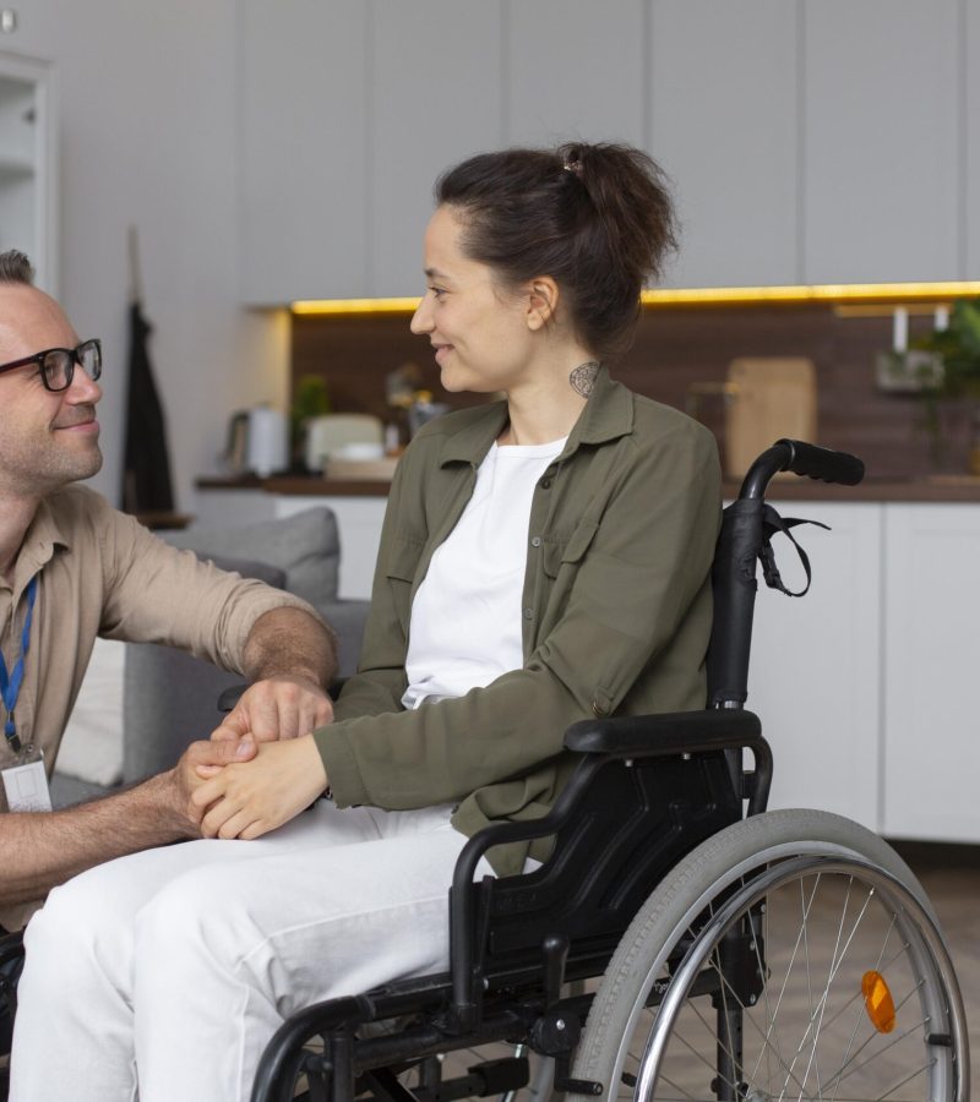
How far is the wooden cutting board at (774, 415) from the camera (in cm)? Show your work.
Edges: (740, 358), (740, 480)
Real size ≈ 38.9 cm
Apparent size = 480 - 358 = 122 px
Focal length ≈ 1610 px
Depth = focal length · real size / apparent size = 1610 · 38.9 / 122 = 513.4 cm
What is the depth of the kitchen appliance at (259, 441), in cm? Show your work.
Edges: (261, 405), (261, 478)
Real size ≈ 25.3 cm
Apparent size = 478 - 405 = 73 px
Depth = focal length · real size / apparent size = 1610 · 25.3 / 73 = 558.0 cm
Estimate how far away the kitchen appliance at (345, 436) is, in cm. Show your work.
Edges: (303, 451), (381, 423)
Real size ≈ 28.9 cm
Apparent size = √((381 - 303)² + (451 - 423)²) = 83 px
Depth = focal length · real size / apparent size = 1610 · 28.9 / 83 = 560.6 cm
